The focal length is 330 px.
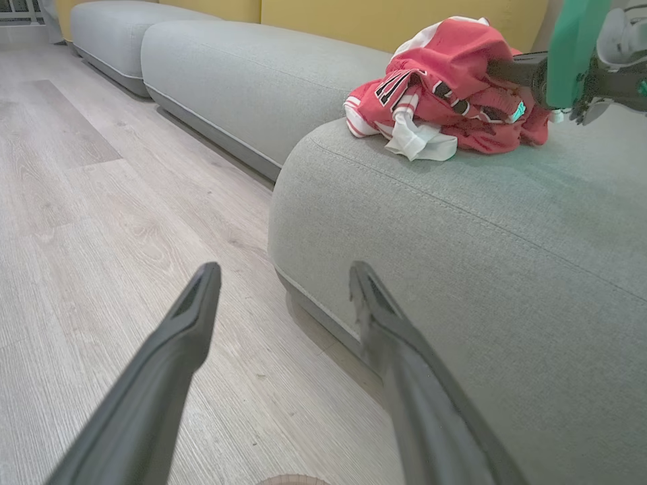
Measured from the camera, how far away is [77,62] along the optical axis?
198.6 centimetres

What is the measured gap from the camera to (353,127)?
0.45 meters

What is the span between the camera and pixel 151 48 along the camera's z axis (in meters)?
1.25

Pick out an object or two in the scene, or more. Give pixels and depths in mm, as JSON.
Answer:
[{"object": "seat", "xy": [472, 270], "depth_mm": 338}]

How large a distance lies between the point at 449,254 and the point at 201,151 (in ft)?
3.43

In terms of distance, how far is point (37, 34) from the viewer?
239.5 centimetres

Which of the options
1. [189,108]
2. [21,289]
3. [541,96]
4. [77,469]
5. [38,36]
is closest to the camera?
[77,469]

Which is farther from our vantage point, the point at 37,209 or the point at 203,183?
the point at 203,183

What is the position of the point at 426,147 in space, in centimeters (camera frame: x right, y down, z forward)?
(12.1, -11.4, 39.8)

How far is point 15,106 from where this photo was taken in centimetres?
126.5

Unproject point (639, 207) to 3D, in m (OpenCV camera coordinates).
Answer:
(0.322, -0.035, 0.350)

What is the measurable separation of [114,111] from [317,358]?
4.758 ft

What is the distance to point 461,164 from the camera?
1.287 feet

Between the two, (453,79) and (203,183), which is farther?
(203,183)

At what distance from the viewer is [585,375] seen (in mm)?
299

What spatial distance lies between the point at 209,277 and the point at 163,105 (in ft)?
4.94

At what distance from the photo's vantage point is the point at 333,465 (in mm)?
447

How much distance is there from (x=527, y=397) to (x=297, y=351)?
0.34 meters
